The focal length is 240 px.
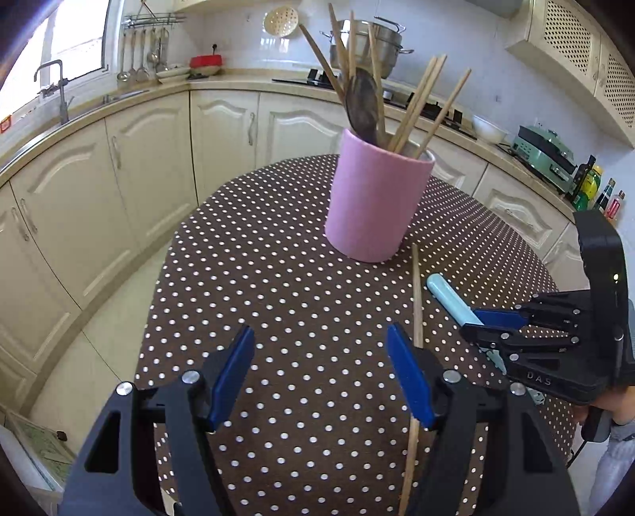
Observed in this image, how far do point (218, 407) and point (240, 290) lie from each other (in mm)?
136

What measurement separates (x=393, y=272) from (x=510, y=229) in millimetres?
357

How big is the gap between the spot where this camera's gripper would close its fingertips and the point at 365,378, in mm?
64

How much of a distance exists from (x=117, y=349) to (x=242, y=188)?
93.0 cm

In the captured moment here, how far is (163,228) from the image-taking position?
3.498ft

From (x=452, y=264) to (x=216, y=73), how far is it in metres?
1.642

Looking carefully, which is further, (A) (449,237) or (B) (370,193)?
(A) (449,237)

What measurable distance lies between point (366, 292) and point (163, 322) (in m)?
0.174

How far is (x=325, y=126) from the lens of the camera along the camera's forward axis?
29.31 inches

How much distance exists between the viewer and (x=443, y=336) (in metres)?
0.193

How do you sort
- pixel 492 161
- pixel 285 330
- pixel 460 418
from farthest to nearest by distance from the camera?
pixel 492 161 > pixel 285 330 > pixel 460 418

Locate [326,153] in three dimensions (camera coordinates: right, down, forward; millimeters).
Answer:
(22, -403, 813)

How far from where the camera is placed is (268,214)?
26.7 cm

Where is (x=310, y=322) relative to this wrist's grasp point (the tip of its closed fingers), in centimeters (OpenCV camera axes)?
(-0.7, 0.9, 5.4)

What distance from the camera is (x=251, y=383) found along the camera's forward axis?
14.4 cm

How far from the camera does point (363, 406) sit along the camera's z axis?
5.71 inches

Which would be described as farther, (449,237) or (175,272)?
(449,237)

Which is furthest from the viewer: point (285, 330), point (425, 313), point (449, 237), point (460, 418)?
point (449, 237)

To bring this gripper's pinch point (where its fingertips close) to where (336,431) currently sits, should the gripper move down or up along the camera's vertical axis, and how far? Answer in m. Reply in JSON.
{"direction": "down", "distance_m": 0.072}

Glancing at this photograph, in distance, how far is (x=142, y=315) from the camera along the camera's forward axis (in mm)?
826

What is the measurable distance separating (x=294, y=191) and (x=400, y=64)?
109.0cm

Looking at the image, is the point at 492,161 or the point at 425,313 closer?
the point at 425,313

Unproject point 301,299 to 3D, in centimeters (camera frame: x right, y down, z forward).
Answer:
(-1.5, 2.7, 19.8)

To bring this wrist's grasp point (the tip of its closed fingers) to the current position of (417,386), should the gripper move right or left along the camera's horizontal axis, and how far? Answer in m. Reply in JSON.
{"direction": "right", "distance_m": 0.035}

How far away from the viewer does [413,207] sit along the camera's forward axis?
204 mm

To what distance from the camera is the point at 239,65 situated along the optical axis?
3.488 feet

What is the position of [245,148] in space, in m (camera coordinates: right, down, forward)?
(-0.311, -0.490, 0.907)
